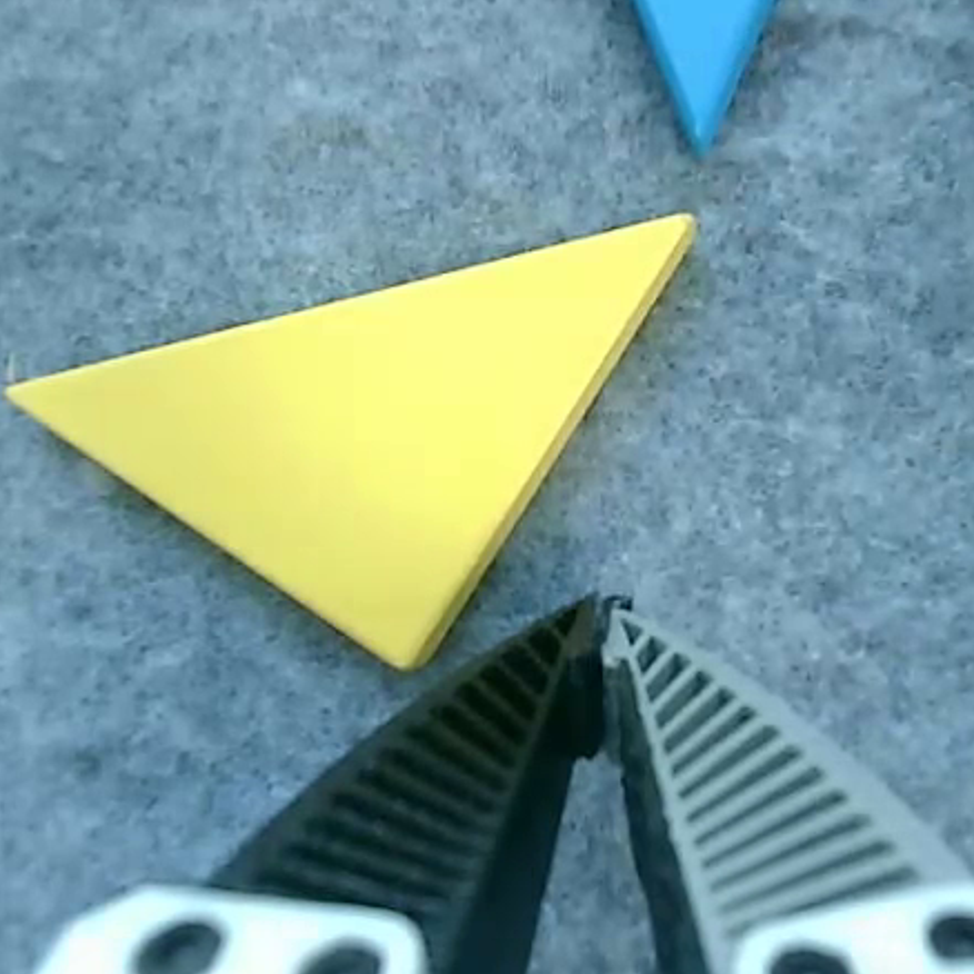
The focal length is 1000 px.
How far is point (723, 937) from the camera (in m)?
0.07
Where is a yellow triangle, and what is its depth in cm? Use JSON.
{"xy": [370, 432], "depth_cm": 12.4}
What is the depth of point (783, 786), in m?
0.09
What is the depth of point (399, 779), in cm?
9.2
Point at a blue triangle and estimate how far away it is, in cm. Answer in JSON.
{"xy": [701, 10], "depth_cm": 12.3}
